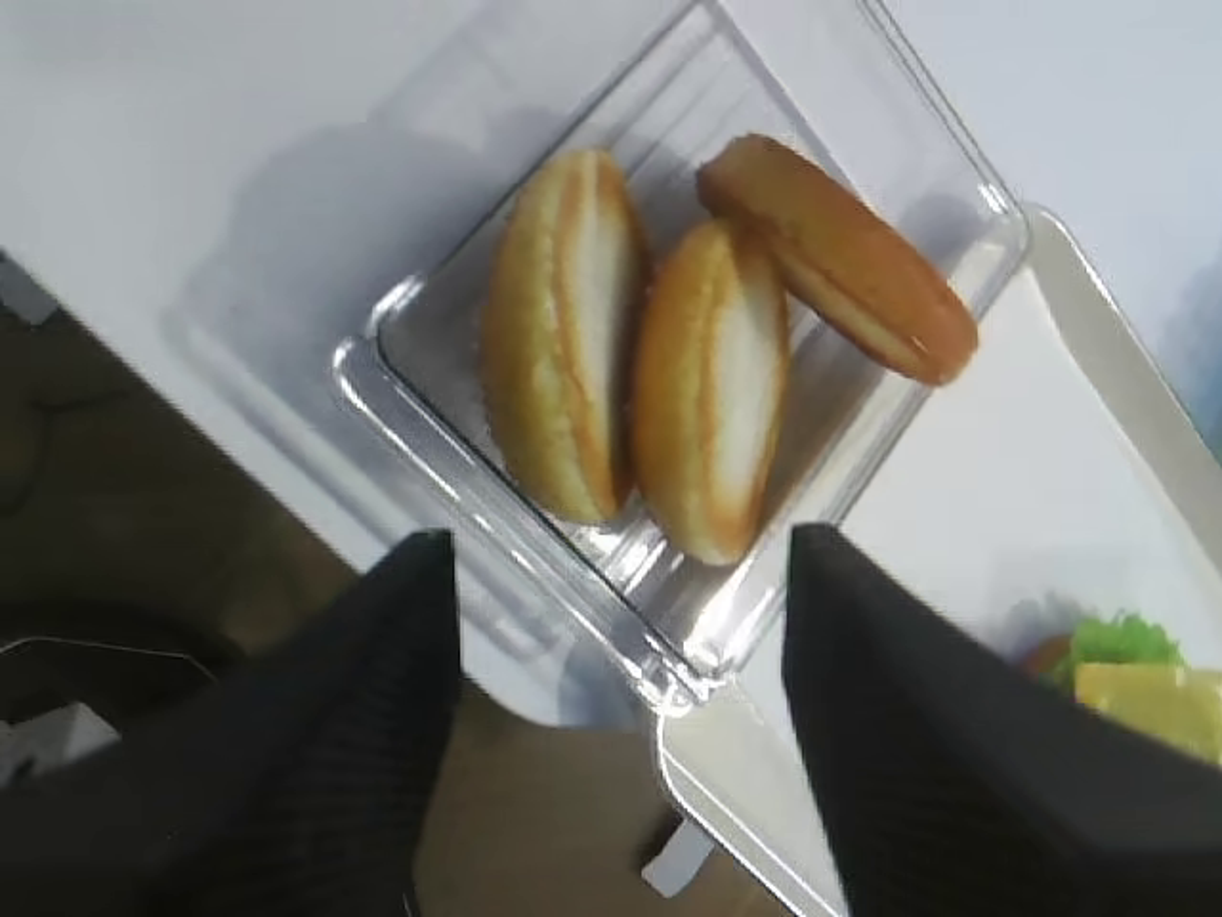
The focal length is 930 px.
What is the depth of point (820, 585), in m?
0.10
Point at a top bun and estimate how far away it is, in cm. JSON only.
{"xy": [839, 253], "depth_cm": 23.1}
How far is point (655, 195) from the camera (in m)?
0.31
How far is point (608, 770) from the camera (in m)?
1.30
